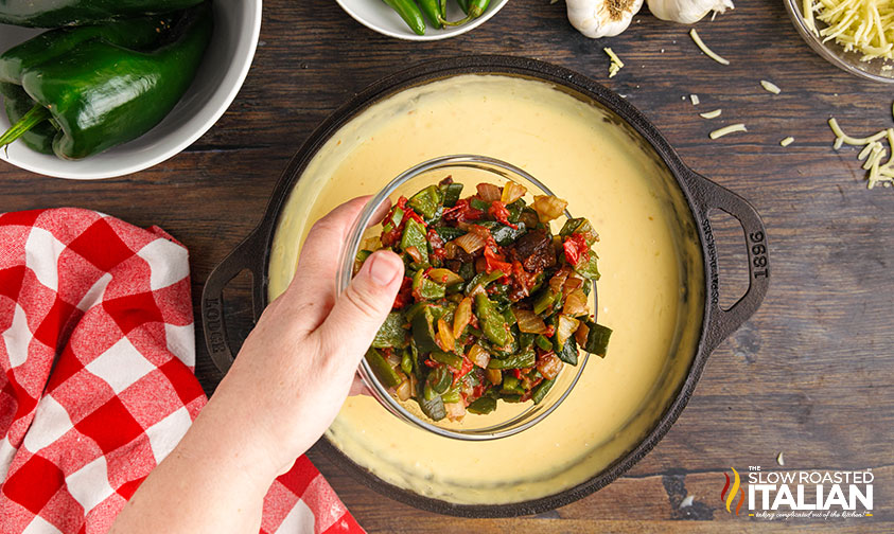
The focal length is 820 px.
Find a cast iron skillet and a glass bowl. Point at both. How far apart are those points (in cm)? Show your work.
Cast iron skillet: pixel (626, 111), depth ≈ 48.5 cm
Glass bowl: pixel (369, 227), depth ≈ 47.2 cm
Offset across the image ≈ 16.6 cm
Depth offset = 48.5 − 47.2 = 1.3 cm
Distance = √(offset across the image² + depth offset²) = √(16.6² + 1.3²) = 16.7 cm
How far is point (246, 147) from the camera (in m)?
0.539
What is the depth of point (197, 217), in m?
0.545
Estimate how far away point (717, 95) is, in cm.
54.7
